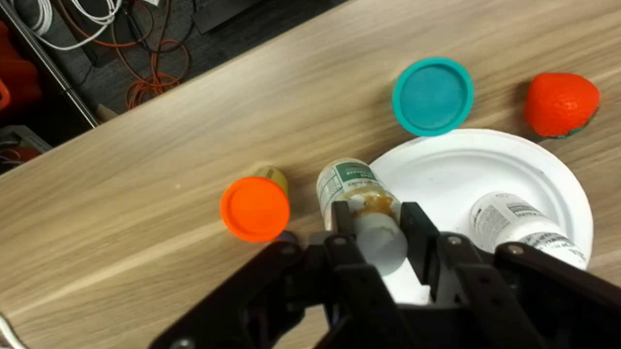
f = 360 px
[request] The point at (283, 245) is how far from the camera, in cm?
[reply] 11.9 cm
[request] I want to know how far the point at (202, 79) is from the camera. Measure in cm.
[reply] 28.7 cm
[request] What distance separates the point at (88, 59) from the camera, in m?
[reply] 1.354 m
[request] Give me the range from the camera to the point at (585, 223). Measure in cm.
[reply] 28.6 cm
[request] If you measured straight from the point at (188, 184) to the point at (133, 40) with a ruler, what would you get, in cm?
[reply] 125.6 cm
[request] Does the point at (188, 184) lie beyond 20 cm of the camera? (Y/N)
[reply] Y
